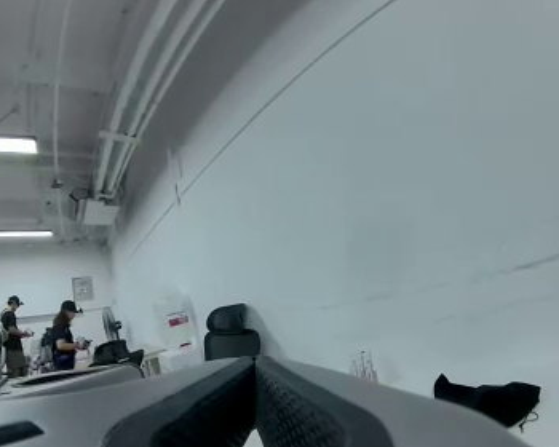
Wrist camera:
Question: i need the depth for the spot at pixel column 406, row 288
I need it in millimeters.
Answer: 788 mm

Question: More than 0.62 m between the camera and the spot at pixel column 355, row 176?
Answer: yes

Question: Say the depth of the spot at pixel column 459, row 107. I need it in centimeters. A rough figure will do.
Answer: 67 cm

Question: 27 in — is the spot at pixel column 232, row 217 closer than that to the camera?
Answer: no

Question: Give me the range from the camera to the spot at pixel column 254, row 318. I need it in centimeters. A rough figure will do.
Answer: 133 cm

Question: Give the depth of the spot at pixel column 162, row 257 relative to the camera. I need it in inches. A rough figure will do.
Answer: 94 in

